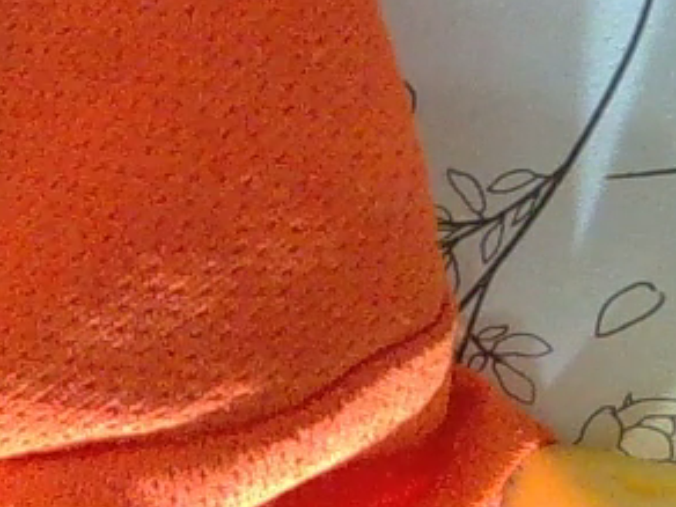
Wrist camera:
**what is distance of point (665, 267) to the camera
a) 3.4 in b) 5.7 in**
a) 3.4 in

**Q: distance between point (505, 401) and point (163, 188)?
a) 3.2 in b) 2.2 in c) 1.6 in**
c) 1.6 in

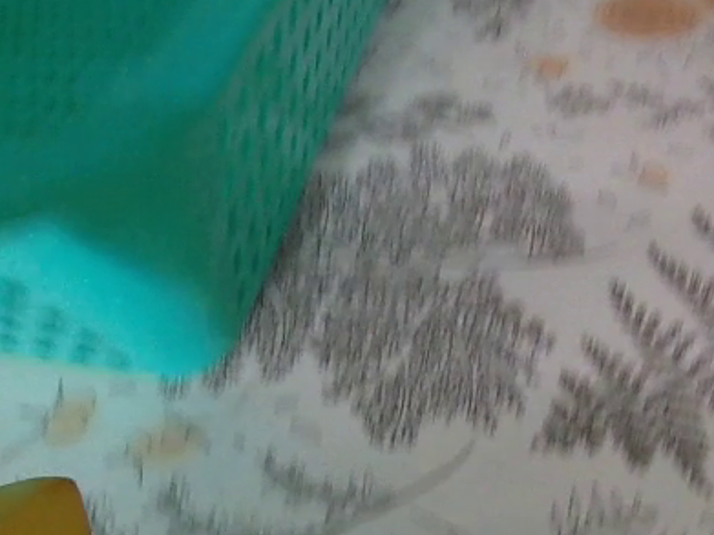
**what is distance of point (263, 504) to the camera
a) 6.6 in b) 3.3 in**
a) 6.6 in

**Q: distance between point (583, 444) and point (530, 395)?**
0.7 in

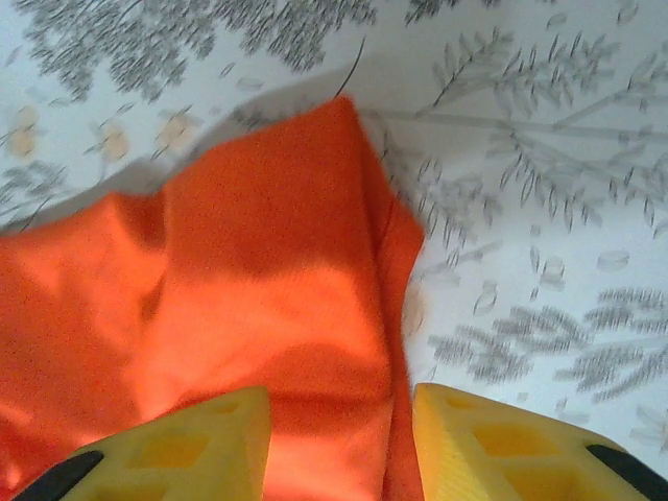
**what is distance of point (214, 100) to the camera
a) 2.6 in b) 5.7 in c) 3.9 in**
b) 5.7 in

**Q: distance between point (494, 421) and point (198, 390)?
a) 4.5 in b) 40.7 in c) 19.6 in d) 9.4 in**
a) 4.5 in

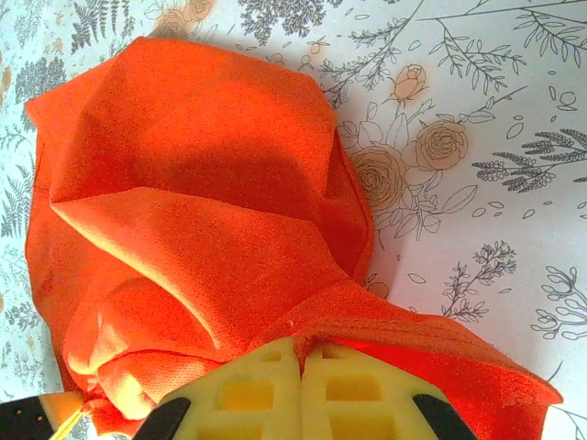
**what is distance of point (310, 172) to the camera
a) 3.7 in b) 7.9 in**
b) 7.9 in

**Q: distance between point (88, 19) and point (310, 172)?
a) 13.0 in b) 22.4 in**
a) 13.0 in

